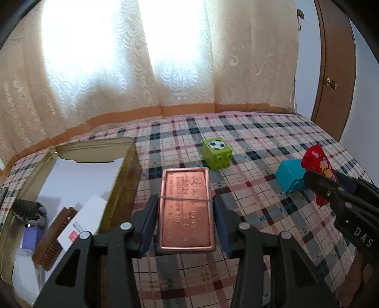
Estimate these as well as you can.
I need the width of the flat copper-coloured embossed tin at 185,210.
Answer:
1.6 inches
Between the flat copper-coloured embossed tin at 185,210 and the open gold tin box at 123,180, which is further from where the shot was taken?
Answer:
the open gold tin box
Does the patterned curtain at 142,71 or the white carton at 80,225 sit farther from the camera?
Answer:
the patterned curtain
